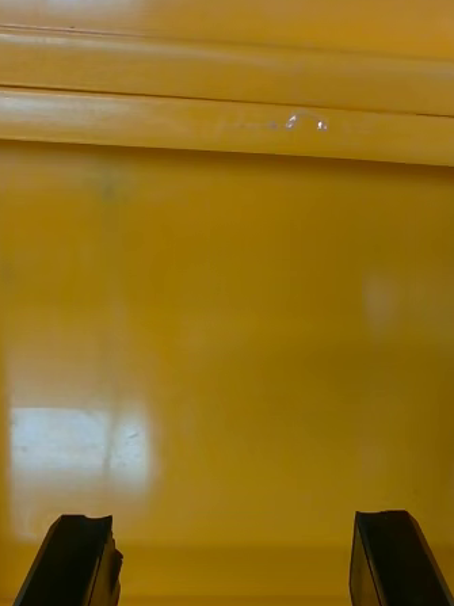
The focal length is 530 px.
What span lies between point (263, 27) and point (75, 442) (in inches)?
8.57

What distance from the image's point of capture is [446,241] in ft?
0.80

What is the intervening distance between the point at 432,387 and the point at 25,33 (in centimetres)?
23.8

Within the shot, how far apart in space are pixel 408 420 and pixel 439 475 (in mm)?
43

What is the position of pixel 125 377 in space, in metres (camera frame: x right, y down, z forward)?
(-0.050, 0.037, 0.267)

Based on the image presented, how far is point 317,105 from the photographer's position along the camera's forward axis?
0.523 feet

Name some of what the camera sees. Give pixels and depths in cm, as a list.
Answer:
- yellow bin (255, 321): 25.7 cm

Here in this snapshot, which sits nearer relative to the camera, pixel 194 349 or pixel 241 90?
pixel 241 90

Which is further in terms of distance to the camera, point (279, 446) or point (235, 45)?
point (279, 446)

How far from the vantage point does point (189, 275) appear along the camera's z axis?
24.7cm

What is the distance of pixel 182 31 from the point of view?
0.21m

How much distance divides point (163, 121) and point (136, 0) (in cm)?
7.8

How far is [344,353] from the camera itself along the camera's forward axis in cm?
26.4

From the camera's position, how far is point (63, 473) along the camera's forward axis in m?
0.29

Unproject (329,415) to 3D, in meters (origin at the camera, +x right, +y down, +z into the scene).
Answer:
(0.054, 0.058, 0.278)

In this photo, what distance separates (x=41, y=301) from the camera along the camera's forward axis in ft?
0.82

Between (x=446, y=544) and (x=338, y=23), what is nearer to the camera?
(x=338, y=23)

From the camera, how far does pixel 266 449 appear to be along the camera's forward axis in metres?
0.29
